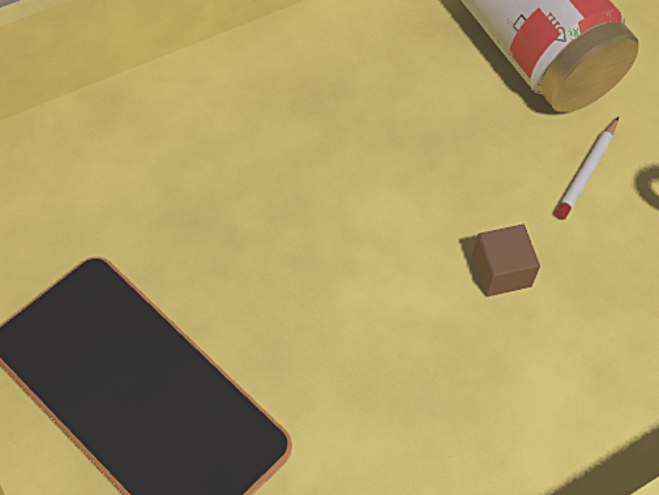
Prompt: Estimate the distance from the camera to the pen seen at (586, 171). A rough figure will do.
Response: I'd say 58 centimetres.

Prompt: What is the distance between the camera and pixel (200, 465)? A rough figure will do.
Response: The depth is 50 centimetres.

Prompt: Please report the distance between the lens and the cube seen at (505, 260). A rough figure will do.
Response: Its depth is about 53 centimetres.

Prompt: Check which of pixel (401, 383) and pixel (473, 25) is farther from the camera.
Response: Pixel (473, 25) is farther.

Prompt: From where this photo was taken, how far away is the jar seen at (542, 12)? A rough figure will do.
Response: About 57 centimetres from the camera.

Prompt: Give me the direct distance from the jar seen at (542, 12) to the pen seen at (586, 171). A rough figure will do.
Response: It's about 10 centimetres.

Prompt: Between pixel (277, 141) and the cube seen at (505, 260), how far is it? A rough figure will do.
Response: Straight line: 16 centimetres.

